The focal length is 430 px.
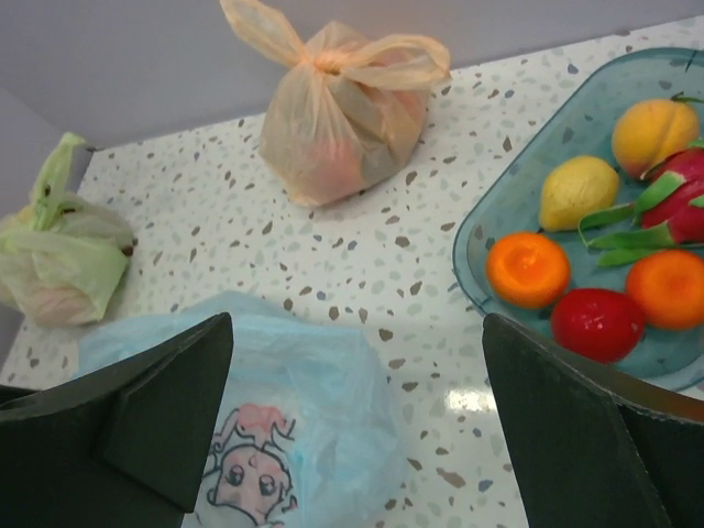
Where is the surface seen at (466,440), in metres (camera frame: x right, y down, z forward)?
(0.110, 0.176, 0.446)

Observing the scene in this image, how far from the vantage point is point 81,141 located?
0.65 metres

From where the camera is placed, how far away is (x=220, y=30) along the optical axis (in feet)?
2.12

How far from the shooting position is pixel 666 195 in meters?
0.40

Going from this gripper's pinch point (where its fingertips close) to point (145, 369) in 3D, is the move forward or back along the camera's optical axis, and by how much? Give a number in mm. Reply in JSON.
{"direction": "back", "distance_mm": 56}

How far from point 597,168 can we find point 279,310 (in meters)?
0.41

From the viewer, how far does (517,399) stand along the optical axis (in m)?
0.12

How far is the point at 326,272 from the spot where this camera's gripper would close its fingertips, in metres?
0.44

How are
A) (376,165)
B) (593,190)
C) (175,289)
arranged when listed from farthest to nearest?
1. (175,289)
2. (376,165)
3. (593,190)

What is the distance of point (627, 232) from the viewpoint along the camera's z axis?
443 mm

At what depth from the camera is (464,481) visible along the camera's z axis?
430mm

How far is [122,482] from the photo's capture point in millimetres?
81

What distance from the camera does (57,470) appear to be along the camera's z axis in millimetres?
64

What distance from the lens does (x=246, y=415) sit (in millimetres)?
537

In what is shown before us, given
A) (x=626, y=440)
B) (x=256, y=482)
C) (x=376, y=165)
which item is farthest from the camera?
(x=376, y=165)

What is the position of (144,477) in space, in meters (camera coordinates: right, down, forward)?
(-0.045, 0.043, 0.089)

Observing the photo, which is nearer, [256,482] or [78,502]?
[78,502]

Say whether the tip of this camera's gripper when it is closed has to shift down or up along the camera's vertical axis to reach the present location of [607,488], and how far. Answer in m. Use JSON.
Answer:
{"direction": "down", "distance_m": 0.020}

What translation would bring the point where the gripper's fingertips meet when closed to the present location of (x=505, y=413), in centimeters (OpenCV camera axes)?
(4.4, 2.4, -2.3)

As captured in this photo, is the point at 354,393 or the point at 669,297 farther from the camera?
the point at 354,393

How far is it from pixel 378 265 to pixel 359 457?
0.23m

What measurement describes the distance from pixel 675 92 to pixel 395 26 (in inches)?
14.40

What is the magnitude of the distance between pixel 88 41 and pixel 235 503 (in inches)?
28.71

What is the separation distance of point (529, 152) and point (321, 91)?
0.26 m

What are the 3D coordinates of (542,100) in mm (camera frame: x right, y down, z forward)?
(250, -234, 590)

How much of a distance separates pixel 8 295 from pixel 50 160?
21.4 centimetres

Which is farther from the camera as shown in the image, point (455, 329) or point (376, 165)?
point (376, 165)
